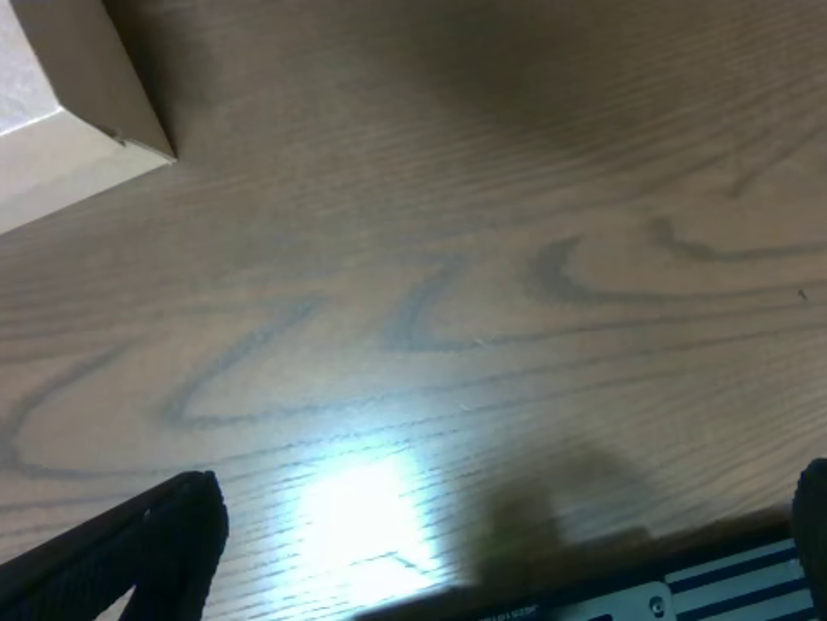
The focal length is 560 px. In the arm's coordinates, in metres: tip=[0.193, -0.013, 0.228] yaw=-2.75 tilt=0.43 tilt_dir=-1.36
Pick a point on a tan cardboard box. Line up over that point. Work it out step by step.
Tan cardboard box: pixel (52, 130)
Where the gripper would land: (457, 365)
Offset right in the image: about -0.167 m
Offset up in the image: about 0.106 m
Image right, in the arm's axes = (cos(yaw), sin(yaw)) = (cos(-2.75), sin(-2.75)) = (-0.924, -0.382)
Image up, in the arm's axes = (-sin(yaw), cos(yaw)) = (0.382, -0.924)
Move = offset right * image right + offset up * image up = -0.167 * (-0.924, -0.382) + 0.106 * (0.382, -0.924) = (0.195, -0.034) m
Goal = tip + move = (0.193, -0.013) + (0.195, -0.034) = (0.388, -0.047) m
Length of the move = sqrt(0.195^2 + (-0.034)^2) = 0.198 m
Lined up already (within 0.02 m)? 0.198 >= 0.02, so no
